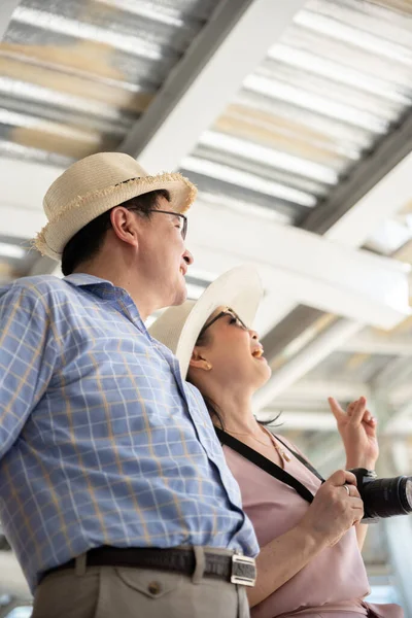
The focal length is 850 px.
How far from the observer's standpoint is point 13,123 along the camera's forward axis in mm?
3867

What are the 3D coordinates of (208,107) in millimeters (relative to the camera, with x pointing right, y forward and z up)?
(11, 3676, 871)

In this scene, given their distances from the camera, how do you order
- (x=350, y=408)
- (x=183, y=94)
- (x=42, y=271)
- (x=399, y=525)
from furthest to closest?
(x=399, y=525)
(x=42, y=271)
(x=183, y=94)
(x=350, y=408)

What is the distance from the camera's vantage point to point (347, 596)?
2146 mm

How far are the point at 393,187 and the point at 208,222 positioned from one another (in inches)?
37.3

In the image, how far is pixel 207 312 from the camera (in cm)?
267

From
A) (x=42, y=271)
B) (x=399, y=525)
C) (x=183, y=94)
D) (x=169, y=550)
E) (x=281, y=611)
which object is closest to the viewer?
(x=169, y=550)

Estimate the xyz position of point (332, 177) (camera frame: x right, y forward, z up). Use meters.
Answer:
(0.67, 4.50, 0.70)

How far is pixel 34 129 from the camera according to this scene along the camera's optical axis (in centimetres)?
391

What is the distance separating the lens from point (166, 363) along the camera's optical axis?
1.82 m

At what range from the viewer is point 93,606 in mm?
1409

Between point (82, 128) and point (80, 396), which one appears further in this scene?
point (82, 128)

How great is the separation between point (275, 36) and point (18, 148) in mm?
1378

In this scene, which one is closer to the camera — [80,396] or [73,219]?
[80,396]

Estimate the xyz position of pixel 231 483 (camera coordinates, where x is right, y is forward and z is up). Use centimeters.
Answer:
(5, 170, -35)

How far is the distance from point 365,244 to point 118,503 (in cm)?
388

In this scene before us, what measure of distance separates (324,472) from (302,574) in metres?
5.95

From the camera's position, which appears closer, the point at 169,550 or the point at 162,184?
the point at 169,550

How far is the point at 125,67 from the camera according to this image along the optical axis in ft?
11.9

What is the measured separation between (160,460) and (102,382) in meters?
0.19

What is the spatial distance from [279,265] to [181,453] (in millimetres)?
3062

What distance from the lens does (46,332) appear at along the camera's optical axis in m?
1.62

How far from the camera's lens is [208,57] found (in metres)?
3.46
